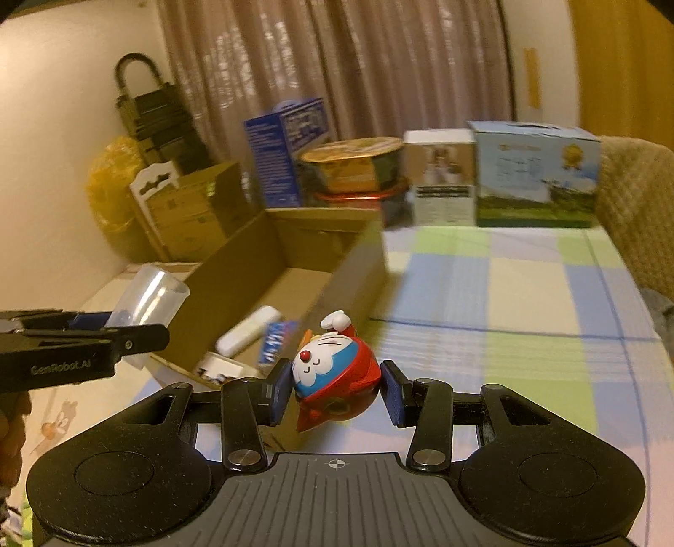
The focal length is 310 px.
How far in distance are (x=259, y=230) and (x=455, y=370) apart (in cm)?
38.3

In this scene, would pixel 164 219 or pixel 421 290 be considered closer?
pixel 421 290

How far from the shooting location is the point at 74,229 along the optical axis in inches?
46.08

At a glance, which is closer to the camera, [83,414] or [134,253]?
[83,414]

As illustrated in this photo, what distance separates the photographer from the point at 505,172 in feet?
1.65

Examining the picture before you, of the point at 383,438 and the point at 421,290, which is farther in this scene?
the point at 421,290

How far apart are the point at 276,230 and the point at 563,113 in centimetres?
79.2

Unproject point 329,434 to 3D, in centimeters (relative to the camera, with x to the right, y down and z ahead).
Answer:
(-0.9, 16.1, 32.9)

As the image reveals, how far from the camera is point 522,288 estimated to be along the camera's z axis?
0.44m

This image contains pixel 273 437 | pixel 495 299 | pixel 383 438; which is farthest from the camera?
pixel 495 299

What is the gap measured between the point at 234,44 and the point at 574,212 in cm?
177.2

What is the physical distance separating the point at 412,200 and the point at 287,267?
0.30m

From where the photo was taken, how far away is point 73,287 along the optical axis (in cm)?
121.0

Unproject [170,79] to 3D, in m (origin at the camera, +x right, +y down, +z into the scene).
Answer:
(-1.107, -1.400, 1.521)

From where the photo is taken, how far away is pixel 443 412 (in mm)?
74

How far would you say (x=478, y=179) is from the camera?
1.733 feet

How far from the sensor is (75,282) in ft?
4.00

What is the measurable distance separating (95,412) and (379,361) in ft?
1.82

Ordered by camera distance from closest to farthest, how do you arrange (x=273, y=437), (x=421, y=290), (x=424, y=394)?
(x=424, y=394) < (x=273, y=437) < (x=421, y=290)

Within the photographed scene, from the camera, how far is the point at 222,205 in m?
1.21

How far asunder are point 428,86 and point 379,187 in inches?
40.27

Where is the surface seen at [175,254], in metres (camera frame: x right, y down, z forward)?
(-0.788, -0.177, 1.386)

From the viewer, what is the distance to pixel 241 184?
1.32 meters
